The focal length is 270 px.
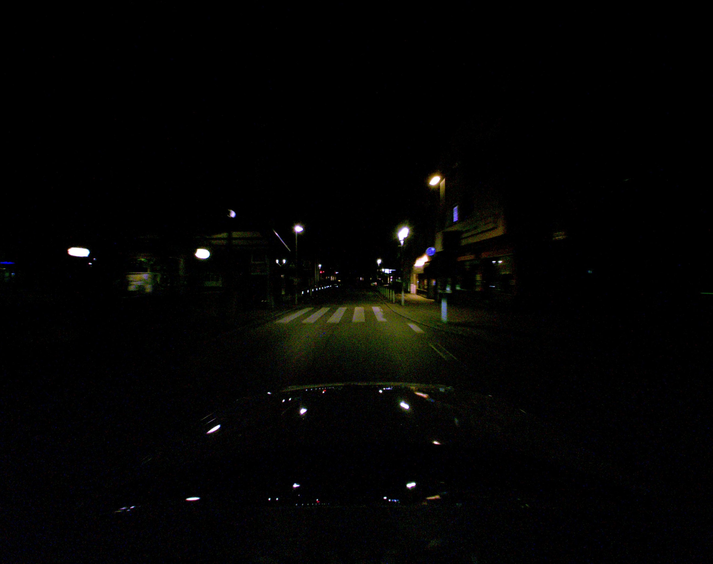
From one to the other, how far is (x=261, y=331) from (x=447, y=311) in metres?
8.37

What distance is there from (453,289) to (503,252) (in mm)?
6051

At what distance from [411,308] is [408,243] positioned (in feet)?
78.0

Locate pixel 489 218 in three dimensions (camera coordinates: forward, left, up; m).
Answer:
(11.36, -5.46, 2.61)

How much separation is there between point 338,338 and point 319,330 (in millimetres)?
1608

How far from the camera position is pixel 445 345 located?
6.20 m

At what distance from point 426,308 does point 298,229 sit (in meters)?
9.82

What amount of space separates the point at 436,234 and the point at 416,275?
10.8 metres

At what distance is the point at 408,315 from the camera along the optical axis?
11.5 meters

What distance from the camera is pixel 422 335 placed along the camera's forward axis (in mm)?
7447

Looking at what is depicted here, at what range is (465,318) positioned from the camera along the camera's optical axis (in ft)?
33.9

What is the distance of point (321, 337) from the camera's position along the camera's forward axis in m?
7.47

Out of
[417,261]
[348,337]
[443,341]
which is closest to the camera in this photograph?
[443,341]

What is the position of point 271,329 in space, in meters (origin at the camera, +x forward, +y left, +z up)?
(9.02, 3.05, -1.63)

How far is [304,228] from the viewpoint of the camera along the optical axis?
58.6 ft

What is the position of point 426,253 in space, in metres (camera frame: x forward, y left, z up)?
(22.65, -5.49, 2.25)

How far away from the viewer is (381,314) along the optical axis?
1250 cm

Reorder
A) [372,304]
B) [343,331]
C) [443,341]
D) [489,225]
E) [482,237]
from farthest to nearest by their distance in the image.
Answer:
[372,304] → [482,237] → [489,225] → [343,331] → [443,341]

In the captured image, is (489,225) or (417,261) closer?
(489,225)

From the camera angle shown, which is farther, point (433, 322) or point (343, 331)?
point (433, 322)

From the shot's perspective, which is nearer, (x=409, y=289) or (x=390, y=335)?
(x=390, y=335)

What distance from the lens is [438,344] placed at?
250 inches

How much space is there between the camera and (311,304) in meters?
18.6
